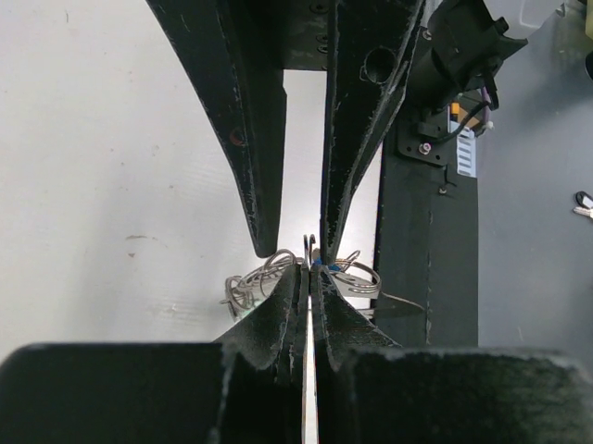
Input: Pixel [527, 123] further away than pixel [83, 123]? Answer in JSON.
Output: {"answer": true}
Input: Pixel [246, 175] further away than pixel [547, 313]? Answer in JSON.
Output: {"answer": false}
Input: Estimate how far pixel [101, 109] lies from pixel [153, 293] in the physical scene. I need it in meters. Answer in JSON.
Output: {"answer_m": 0.181}
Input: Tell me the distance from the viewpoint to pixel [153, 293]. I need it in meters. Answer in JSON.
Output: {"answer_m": 0.357}
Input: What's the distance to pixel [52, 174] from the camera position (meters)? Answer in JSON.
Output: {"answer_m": 0.359}
